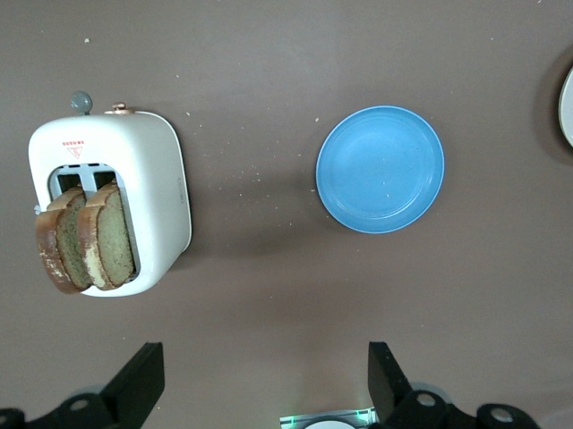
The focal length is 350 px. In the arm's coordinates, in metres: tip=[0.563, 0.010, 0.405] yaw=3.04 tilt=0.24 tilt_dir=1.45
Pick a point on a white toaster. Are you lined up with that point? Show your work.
White toaster: pixel (124, 145)
Spot straight below the gripper: (283, 174)
Offset right in the image ≈ -0.171 m
Offset up in the image ≈ 0.070 m
Image right, in the arm's axes = (cos(yaw), sin(yaw)) = (cos(3.04), sin(3.04)) = (-0.995, 0.101)
Image up, in the arm's axes = (-sin(yaw), cos(yaw)) = (-0.101, -0.995)
Move = offset right * image right + offset up * image up = -0.171 * (-0.995, 0.101) + 0.070 * (-0.101, -0.995) = (0.163, -0.087) m
Goal = tip + move = (0.563, 0.010) + (0.163, -0.087) = (0.726, -0.077) m
Length of the move = sqrt(0.163^2 + (-0.087)^2) = 0.185 m
Lined up (within 0.02 m)? 0.185 >= 0.02, so no
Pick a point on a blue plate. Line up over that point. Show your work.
Blue plate: pixel (380, 158)
Spot straight below the gripper: (283, 174)
Offset right in the image ≈ 0.155 m
Offset up in the image ≈ 0.022 m
Image right, in the arm's axes = (cos(yaw), sin(yaw)) = (cos(3.04), sin(3.04)) = (-0.995, 0.101)
Image up, in the arm's axes = (-sin(yaw), cos(yaw)) = (-0.101, -0.995)
Move = offset right * image right + offset up * image up = 0.155 * (-0.995, 0.101) + 0.022 * (-0.101, -0.995) = (-0.156, -0.006) m
Goal = tip + move = (0.563, 0.010) + (-0.156, -0.006) = (0.407, 0.004) m
Length of the move = sqrt((-0.156)^2 + (-0.006)^2) = 0.156 m
Lined up before moving (within 0.02 m)? 0.156 >= 0.02, so no
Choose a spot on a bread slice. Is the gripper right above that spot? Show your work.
Bread slice: pixel (56, 223)
Spot straight below the gripper: (283, 174)
Offset right in the image ≈ -0.225 m
Offset up in the image ≈ 0.000 m
Image right, in the arm's axes = (cos(yaw), sin(yaw)) = (cos(3.04), sin(3.04)) = (-0.995, 0.101)
Image up, in the arm's axes = (-sin(yaw), cos(yaw)) = (-0.101, -0.995)
Move = offset right * image right + offset up * image up = -0.225 * (-0.995, 0.101) + 0.000 * (-0.101, -0.995) = (0.224, -0.023) m
Goal = tip + move = (0.563, 0.010) + (0.224, -0.023) = (0.787, -0.013) m
Length of the move = sqrt(0.224^2 + (-0.023)^2) = 0.225 m
Lined up (within 0.02 m)? 0.225 >= 0.02, so no
